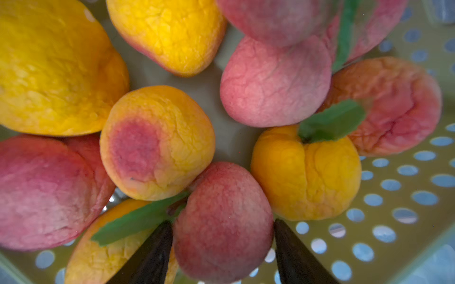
The pale green perforated basket @ (405, 240) is positioned to the gripper's right.
